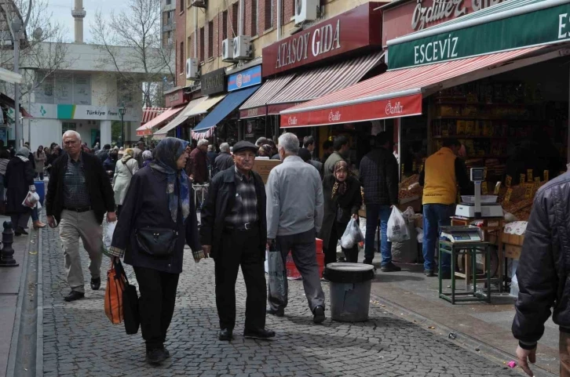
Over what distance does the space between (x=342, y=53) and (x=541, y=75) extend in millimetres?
5079

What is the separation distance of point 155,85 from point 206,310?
51310mm

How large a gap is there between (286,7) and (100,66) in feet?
143

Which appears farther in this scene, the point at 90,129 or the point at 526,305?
the point at 90,129

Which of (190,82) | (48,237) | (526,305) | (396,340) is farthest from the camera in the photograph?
(190,82)

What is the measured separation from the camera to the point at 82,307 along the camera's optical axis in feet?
27.2

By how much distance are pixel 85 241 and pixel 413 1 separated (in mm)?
7706

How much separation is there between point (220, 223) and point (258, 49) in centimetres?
1883

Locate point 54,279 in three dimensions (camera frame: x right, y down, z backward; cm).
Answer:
(-303, 120, -1016)

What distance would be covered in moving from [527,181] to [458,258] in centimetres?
153

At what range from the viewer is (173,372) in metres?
5.80

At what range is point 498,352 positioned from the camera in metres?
6.42

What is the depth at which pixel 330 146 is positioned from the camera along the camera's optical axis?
474 inches

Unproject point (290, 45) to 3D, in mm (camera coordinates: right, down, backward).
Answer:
(132, -3701, -20000)

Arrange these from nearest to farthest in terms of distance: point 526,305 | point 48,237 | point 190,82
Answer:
point 526,305
point 48,237
point 190,82

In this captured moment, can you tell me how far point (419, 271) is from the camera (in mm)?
10781

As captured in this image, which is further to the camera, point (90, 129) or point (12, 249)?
point (90, 129)

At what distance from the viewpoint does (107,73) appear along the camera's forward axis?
6394 centimetres

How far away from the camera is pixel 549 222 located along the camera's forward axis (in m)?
3.19

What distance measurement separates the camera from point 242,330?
713 cm

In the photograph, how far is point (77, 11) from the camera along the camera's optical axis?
76.8 meters

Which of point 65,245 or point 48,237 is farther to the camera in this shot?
point 48,237

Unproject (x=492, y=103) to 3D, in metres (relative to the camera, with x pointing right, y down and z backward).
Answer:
(3.35, -1.38, -12.45)
